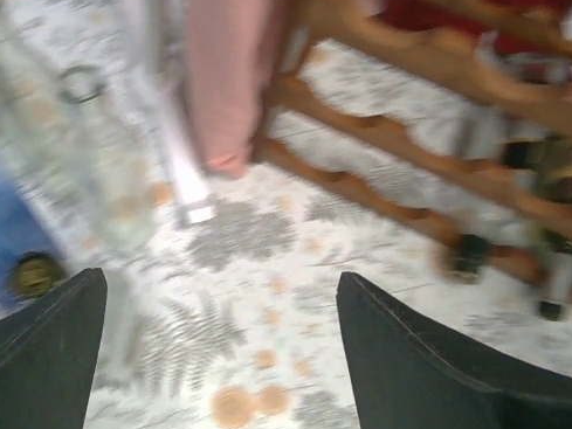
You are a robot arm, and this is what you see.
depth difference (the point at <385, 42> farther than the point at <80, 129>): 0.056 meters
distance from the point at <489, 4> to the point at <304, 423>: 0.473 meters
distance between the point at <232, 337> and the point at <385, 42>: 0.311 meters
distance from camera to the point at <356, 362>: 0.131 meters
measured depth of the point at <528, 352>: 0.560 meters
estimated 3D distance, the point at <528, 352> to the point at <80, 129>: 0.503 meters
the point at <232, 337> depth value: 0.508 meters
